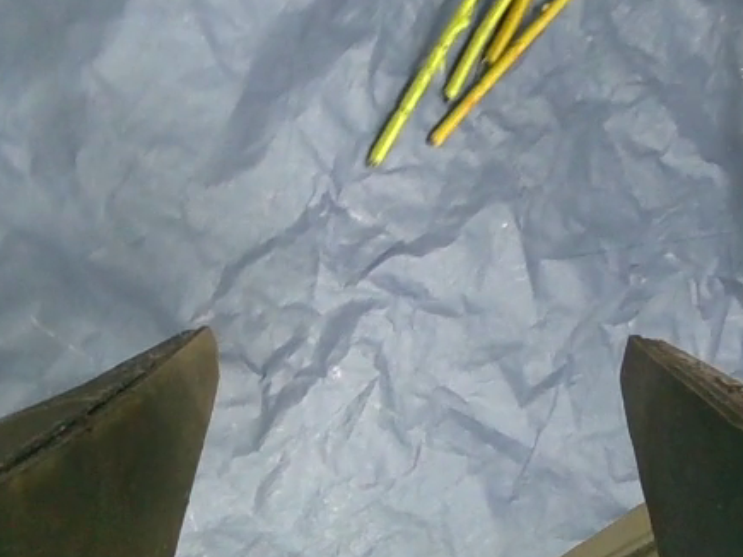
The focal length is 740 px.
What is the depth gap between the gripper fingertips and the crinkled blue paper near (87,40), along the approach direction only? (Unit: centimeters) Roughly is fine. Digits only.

11

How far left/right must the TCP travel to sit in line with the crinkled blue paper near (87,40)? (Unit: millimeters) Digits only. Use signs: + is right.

-102

